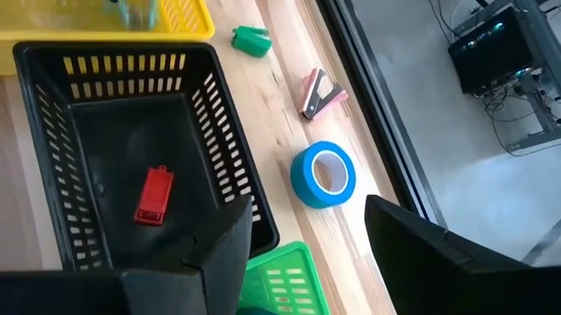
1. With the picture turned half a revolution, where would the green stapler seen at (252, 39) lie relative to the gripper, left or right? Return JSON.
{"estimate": "right"}
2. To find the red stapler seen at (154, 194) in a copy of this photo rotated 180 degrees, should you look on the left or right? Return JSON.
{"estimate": "right"}
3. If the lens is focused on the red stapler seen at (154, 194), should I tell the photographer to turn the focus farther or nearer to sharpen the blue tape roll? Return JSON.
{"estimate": "farther"}
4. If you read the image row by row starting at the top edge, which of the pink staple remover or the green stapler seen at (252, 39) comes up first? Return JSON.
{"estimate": "the green stapler"}
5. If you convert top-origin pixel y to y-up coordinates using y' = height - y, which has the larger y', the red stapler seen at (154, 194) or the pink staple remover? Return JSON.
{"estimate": "the pink staple remover"}
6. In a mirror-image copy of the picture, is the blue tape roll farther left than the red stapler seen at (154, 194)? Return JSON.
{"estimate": "yes"}
